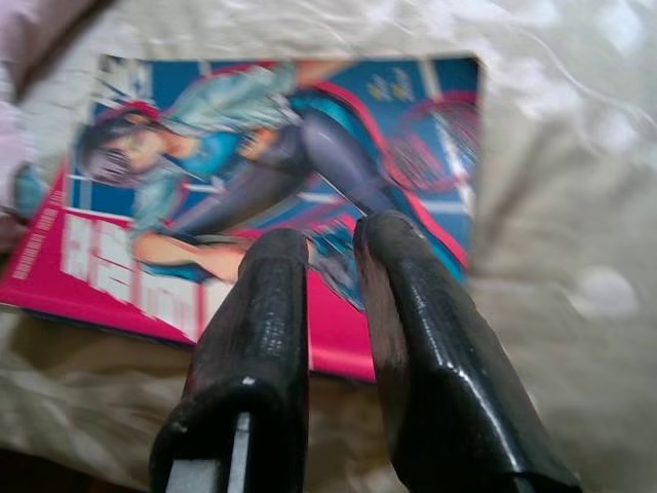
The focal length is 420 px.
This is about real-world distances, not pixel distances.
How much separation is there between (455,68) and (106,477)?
24.8cm

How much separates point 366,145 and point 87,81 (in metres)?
0.185

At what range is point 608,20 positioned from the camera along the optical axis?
203 millimetres

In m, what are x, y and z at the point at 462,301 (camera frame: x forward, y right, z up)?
(0.064, 0.022, -0.009)

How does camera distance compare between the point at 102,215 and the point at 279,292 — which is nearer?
the point at 279,292

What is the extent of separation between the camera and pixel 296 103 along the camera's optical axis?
0.199 metres

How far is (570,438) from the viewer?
0.138 metres

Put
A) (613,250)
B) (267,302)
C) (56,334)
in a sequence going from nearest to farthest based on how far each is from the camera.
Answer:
(267,302), (613,250), (56,334)

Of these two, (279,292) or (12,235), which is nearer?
(279,292)

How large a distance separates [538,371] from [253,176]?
0.460 feet

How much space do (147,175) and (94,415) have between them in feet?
0.373

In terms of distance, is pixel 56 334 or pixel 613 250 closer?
pixel 613 250

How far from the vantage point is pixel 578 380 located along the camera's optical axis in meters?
0.142

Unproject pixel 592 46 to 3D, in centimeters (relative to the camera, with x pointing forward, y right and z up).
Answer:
(19.8, 13.2, 9.7)

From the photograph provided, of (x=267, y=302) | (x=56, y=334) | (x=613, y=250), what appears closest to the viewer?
(x=267, y=302)

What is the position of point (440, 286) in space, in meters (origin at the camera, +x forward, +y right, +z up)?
(0.065, 0.019, -0.007)

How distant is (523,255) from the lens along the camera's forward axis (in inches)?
6.27

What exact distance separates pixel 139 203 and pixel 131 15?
160mm

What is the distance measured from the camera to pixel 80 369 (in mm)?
187

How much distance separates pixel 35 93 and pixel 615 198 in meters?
0.315

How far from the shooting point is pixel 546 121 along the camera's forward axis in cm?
18.3

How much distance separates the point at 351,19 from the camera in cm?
23.8

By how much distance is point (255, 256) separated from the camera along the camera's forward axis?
0.084 m
